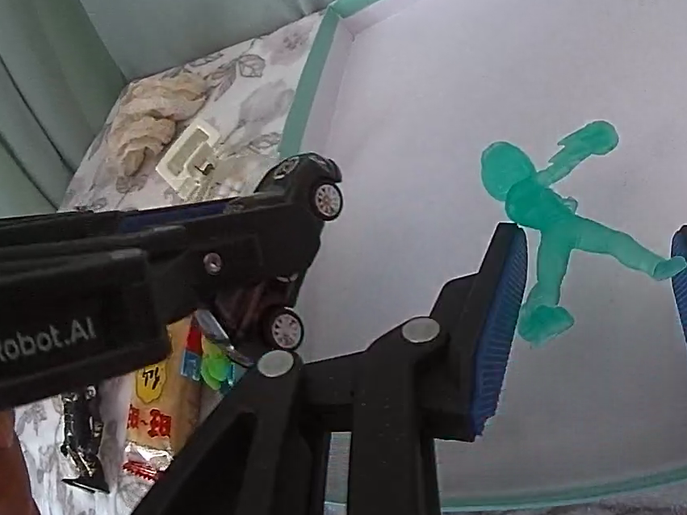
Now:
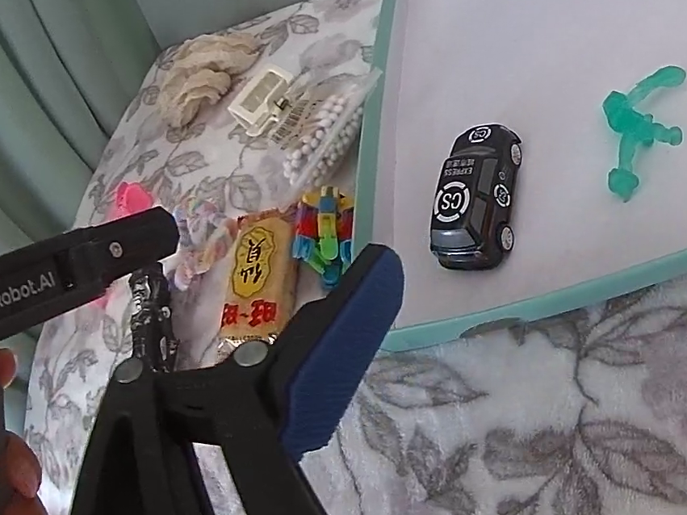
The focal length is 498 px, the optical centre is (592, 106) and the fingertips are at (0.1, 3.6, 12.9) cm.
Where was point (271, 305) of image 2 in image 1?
[167, 419]
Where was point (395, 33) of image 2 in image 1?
[323, 91]
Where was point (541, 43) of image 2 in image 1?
[479, 112]
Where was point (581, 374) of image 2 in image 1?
out of view
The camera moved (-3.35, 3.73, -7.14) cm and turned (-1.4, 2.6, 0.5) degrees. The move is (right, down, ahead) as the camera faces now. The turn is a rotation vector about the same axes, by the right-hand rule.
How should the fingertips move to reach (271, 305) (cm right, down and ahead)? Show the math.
Same point in image 1: (167, 419)
Lens distortion: too large to triangulate
Depth ≈ 18.4 cm
Right of the camera ≈ -15.0 cm
Down from the camera ≈ 9.3 cm
From the fingertips = (right, down, depth) − fingertips = (-15.0, 9.3, 18.4) − (0.1, 3.6, 12.9) = (-15.1, 5.7, 5.5) cm
Between the fingers? no
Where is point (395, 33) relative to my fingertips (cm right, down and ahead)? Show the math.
Same point in image 1: (323, 91)
Lens distortion: too large to triangulate
Depth ≈ 32.8 cm
Right of the camera ≈ -13.8 cm
Down from the camera ≈ -5.2 cm
From the fingertips = (right, down, depth) − fingertips = (-13.8, -5.2, 32.8) − (0.1, 3.6, 12.9) = (-13.9, -8.8, 19.9) cm
Between the fingers? no
